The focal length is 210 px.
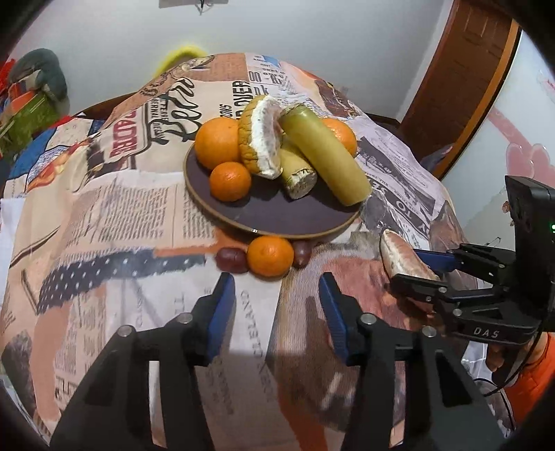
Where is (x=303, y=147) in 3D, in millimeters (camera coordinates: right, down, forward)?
(24, -72, 191)

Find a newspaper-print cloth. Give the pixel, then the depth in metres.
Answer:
(121, 215), 0.155 metres

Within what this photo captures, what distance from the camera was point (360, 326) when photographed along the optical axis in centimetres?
7.0

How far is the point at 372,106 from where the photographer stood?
1755 mm

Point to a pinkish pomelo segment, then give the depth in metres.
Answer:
(399,257), 0.164 metres

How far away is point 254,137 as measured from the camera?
0.569 feet

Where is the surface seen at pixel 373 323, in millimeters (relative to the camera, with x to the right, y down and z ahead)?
(37, 39, 70)

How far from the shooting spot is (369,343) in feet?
0.20

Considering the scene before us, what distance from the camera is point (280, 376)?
108mm

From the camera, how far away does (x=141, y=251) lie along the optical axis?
0.462 feet

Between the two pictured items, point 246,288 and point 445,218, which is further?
point 445,218

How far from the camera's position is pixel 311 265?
171mm

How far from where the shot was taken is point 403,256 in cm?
16.3

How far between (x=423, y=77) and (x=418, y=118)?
0.46 metres

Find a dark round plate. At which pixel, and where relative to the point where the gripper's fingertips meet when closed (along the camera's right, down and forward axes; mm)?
[278,215], offset (0, -42, 62)

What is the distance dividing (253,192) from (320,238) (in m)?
0.08

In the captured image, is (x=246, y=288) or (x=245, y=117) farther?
(x=245, y=117)

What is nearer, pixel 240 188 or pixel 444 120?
pixel 240 188

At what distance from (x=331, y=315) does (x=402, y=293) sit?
0.10 m

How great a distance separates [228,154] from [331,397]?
21.2 cm
